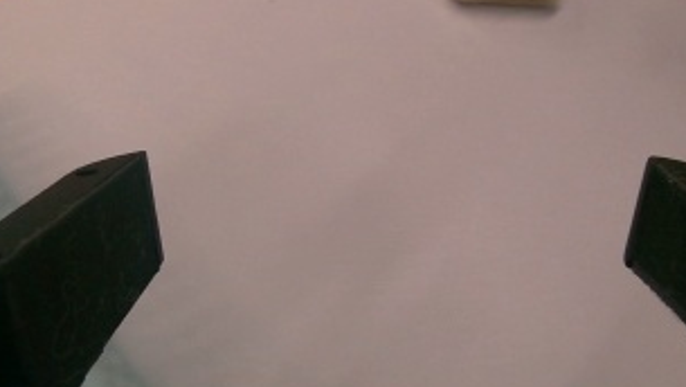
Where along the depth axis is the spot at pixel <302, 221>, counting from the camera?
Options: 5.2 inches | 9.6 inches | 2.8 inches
9.6 inches
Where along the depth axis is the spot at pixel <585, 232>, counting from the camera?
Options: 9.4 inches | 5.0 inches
9.4 inches
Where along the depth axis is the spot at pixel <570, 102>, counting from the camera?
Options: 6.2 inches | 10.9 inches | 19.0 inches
10.9 inches
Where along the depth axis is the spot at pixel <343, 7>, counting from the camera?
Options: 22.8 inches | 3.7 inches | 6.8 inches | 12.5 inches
12.5 inches
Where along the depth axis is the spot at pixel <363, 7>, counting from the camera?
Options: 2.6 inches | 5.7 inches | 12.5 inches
12.5 inches
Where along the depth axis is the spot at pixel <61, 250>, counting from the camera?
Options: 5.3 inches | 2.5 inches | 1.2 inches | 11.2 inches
2.5 inches
